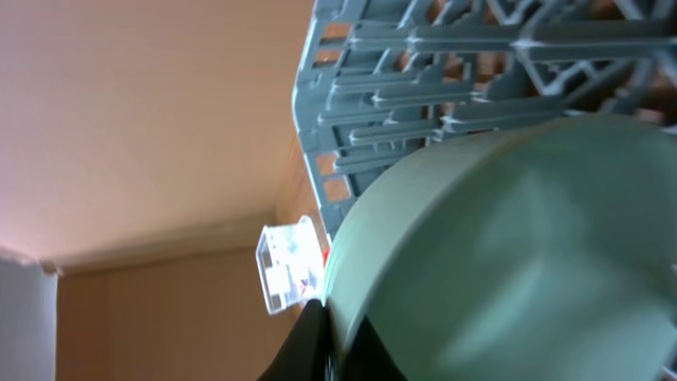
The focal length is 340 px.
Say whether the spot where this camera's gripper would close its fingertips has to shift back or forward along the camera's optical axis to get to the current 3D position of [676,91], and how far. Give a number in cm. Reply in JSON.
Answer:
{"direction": "forward", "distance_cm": 5.4}

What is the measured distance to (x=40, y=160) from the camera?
0.602m

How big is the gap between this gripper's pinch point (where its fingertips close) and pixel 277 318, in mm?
1177

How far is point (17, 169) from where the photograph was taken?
610 millimetres

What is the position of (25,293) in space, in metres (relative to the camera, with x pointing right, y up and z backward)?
(-1.003, -0.338, -1.102)

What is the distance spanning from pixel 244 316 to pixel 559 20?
1189 millimetres

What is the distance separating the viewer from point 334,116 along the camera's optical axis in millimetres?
405

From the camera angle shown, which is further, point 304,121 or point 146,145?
point 146,145

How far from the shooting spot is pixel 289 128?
751 millimetres

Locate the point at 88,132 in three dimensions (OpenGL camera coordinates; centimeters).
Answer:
(-41.5, 9.5, -57.1)

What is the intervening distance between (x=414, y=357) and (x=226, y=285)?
1.179 meters

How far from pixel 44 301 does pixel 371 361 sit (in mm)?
1490

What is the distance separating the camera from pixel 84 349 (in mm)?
1049

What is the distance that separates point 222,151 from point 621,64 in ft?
2.348

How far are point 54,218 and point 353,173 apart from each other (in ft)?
2.721

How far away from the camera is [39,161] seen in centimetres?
60.4

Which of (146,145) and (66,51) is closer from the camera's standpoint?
(66,51)

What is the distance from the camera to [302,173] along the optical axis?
77.6 cm

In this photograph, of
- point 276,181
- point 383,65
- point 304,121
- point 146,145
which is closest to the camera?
point 383,65

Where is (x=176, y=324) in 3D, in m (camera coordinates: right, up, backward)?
(-0.522, -0.443, -1.120)

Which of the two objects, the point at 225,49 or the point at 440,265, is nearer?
the point at 440,265

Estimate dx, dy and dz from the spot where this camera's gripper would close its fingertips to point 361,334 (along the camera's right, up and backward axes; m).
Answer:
(0.006, 0.005, 0.025)

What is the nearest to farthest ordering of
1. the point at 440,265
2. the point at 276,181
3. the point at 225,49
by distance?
the point at 440,265 → the point at 225,49 → the point at 276,181

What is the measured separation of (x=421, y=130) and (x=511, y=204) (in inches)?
7.48

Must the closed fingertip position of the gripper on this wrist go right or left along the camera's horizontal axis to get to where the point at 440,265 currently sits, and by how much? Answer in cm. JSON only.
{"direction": "right", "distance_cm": 3.8}

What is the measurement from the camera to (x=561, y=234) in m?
0.120

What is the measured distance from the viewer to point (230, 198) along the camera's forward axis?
3.391 feet
